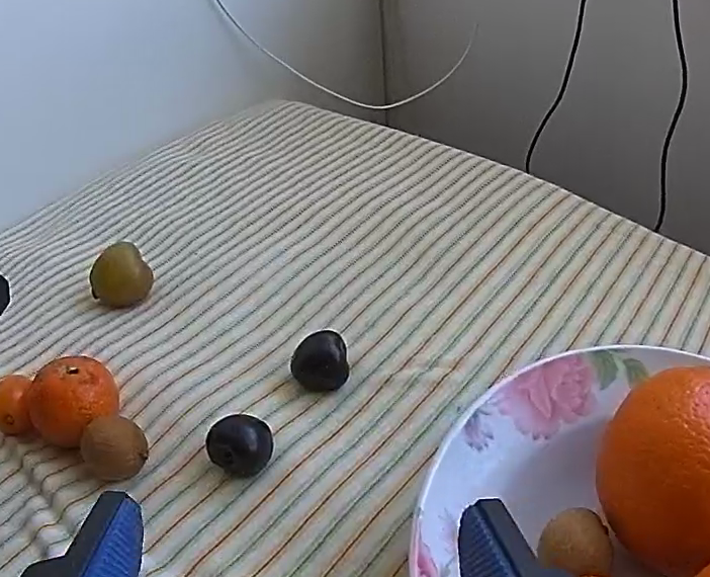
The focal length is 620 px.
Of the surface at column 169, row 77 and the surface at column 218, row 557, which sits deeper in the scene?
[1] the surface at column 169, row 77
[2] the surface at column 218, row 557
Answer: 1
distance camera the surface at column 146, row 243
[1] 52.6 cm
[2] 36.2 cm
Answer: 2
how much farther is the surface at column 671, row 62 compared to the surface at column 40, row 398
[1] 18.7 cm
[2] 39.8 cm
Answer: 1
